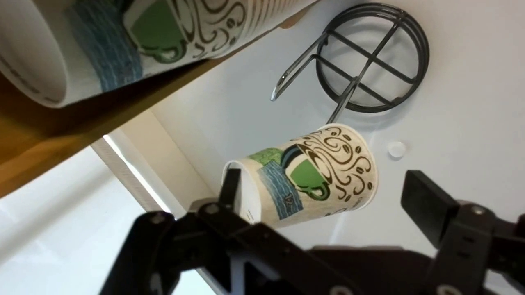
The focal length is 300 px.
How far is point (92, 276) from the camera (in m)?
0.724
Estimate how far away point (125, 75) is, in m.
0.139
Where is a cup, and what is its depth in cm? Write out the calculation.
Pixel: (327, 164)
Opposite edges: (290, 140), (314, 219)
Size in pixels = √((314 − 290)² + (219 − 140)²) = 83 px
Actual size ≈ 6.8 cm
Depth = focal length × actual size ÷ size in pixels = 300 × 6.8 ÷ 83 = 24.6 cm
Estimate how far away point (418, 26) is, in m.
0.413
